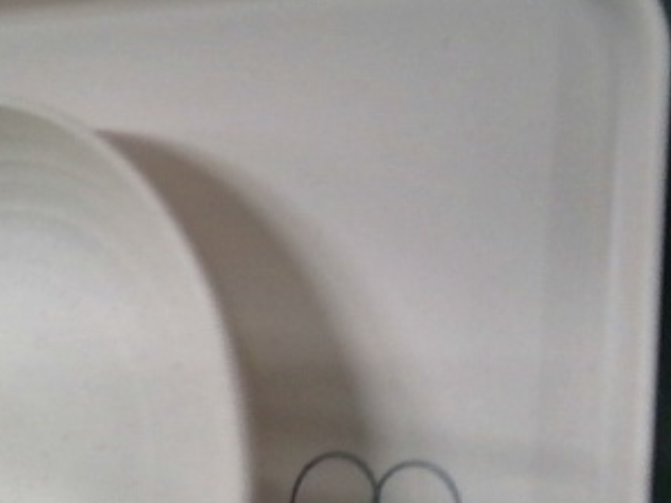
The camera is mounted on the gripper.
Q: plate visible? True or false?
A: True.
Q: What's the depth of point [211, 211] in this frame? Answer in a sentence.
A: Point [211, 211] sits about 8.7 inches away.
